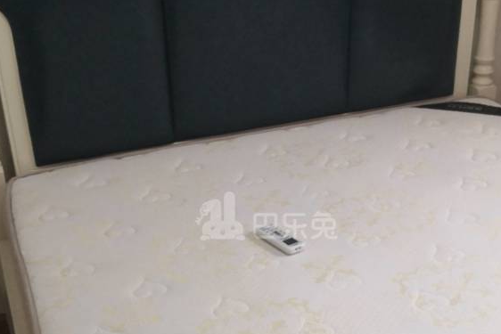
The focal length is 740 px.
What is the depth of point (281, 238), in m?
1.606
